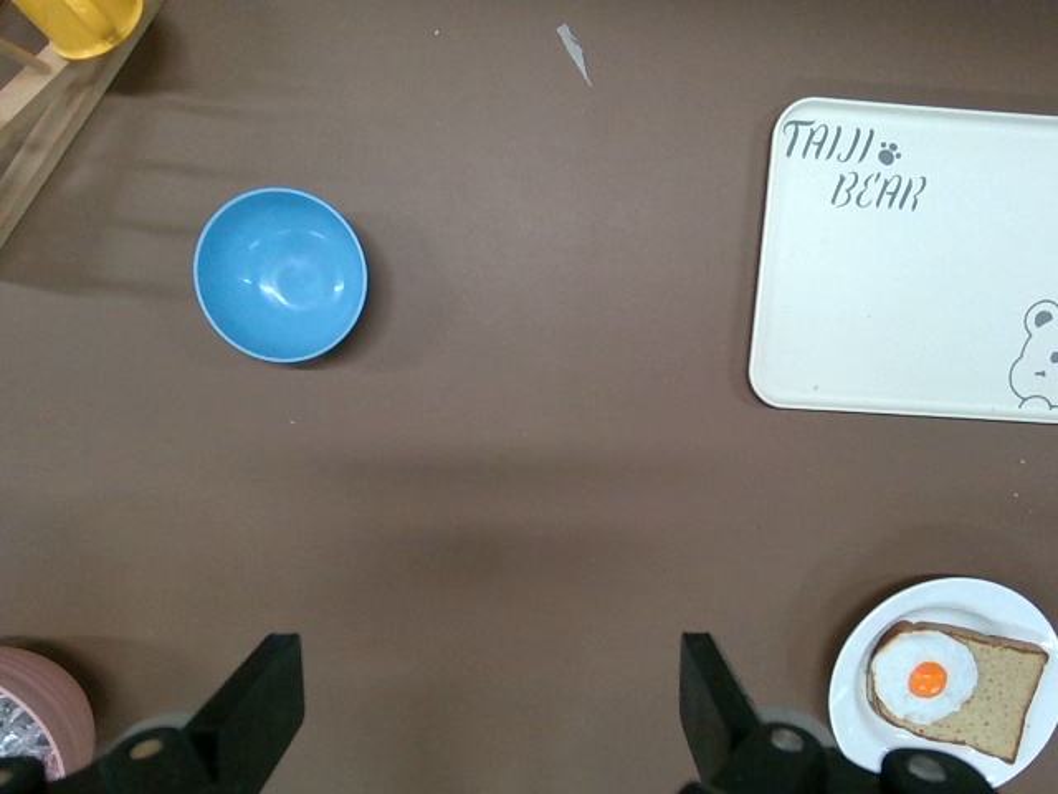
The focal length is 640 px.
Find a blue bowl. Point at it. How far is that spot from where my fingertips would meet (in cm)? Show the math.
Where the fingertips would meet: at (494, 646), depth ≈ 16.4 cm
Blue bowl: at (281, 268), depth ≈ 53.5 cm
Ahead = object depth - fingertip depth = 53.5 - 16.4 = 37.1 cm
Right of the fingertips ≈ -20.1 cm
Down from the fingertips ≈ -17.6 cm
Distance = sqrt(ahead^2 + right^2 + down^2) = sqrt(37.1^2 + (-20.1)^2 + (-17.6)^2) = 45.7 cm
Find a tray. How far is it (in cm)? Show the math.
Pixel: (910, 282)
Edges: (902, 412), (919, 107)
Size in the image = sqrt((919 - 902)^2 + (412 - 107)^2) = 305 px
True size ≈ 26.6 cm
Distance from the camera = focal length * true size / size in the image = 640 * 26.6 / 305 = 55.8 cm
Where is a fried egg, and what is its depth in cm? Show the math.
Pixel: (923, 670)
Edges: (878, 699), (968, 650)
Size in the image = sqrt((968 - 878)^2 + (699 - 650)^2) = 102 px
True size ≈ 9.2 cm
Distance from the camera = focal length * true size / size in the image = 640 * 9.2 / 102 = 57.7 cm
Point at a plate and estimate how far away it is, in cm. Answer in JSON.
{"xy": [979, 604], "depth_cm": 57.8}
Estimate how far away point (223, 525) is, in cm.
57.2
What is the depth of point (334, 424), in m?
0.564
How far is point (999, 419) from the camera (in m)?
0.584
